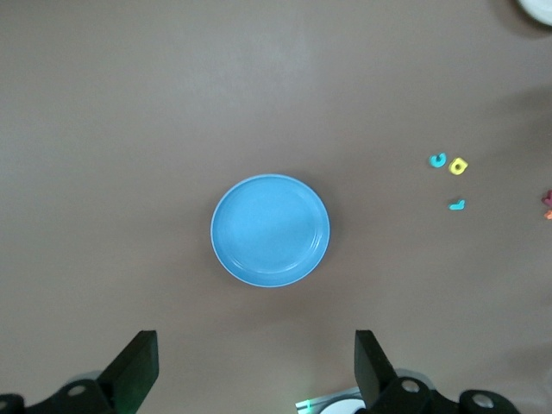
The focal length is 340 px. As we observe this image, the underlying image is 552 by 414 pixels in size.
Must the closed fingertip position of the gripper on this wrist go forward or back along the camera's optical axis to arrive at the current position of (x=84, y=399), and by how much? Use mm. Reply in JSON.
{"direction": "back", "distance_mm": 66}

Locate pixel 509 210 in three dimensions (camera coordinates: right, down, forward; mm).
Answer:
(416, 0, 597)

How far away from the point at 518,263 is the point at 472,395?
661 millimetres

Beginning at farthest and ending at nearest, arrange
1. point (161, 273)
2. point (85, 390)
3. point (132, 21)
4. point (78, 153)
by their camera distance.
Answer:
point (161, 273)
point (78, 153)
point (132, 21)
point (85, 390)

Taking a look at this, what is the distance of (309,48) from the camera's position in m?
0.508

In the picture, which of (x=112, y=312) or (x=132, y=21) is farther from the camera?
(x=112, y=312)

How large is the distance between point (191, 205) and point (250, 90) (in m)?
0.211

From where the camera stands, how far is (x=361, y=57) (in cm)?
51.5

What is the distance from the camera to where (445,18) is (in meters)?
0.507

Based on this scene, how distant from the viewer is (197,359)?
0.640 metres

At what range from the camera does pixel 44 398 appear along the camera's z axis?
642 millimetres

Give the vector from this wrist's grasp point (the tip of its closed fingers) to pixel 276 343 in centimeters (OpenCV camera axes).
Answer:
(0.6, 19.3, 47.6)

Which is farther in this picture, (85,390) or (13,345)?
(13,345)

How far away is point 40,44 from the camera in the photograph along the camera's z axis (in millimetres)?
485

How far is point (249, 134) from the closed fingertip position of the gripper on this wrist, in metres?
0.418

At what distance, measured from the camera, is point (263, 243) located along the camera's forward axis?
1.907 feet

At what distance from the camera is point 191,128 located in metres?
0.529

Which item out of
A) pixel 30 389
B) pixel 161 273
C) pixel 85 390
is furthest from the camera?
pixel 30 389

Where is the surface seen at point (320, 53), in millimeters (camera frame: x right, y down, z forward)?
(64, -241, 511)

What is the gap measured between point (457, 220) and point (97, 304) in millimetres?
666

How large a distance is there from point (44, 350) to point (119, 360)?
0.655 m

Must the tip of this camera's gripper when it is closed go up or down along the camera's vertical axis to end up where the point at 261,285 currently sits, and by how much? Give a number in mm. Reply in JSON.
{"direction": "down", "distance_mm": 69}

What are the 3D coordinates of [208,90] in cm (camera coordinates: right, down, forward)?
(-10.9, -18.5, 51.5)

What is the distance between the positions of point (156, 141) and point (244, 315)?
344mm

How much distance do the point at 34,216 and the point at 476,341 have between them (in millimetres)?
850

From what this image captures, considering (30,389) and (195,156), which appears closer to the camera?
(195,156)

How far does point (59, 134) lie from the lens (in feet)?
1.702
